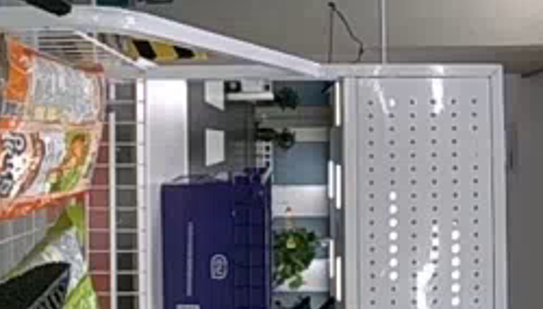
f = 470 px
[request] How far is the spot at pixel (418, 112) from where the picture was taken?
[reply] 56 cm
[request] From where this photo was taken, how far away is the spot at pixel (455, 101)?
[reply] 57 cm
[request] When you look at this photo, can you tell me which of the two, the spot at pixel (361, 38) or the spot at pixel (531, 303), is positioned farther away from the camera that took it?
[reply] The spot at pixel (531, 303)
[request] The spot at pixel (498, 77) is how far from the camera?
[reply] 58 cm
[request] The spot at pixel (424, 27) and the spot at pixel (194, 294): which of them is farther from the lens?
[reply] The spot at pixel (424, 27)
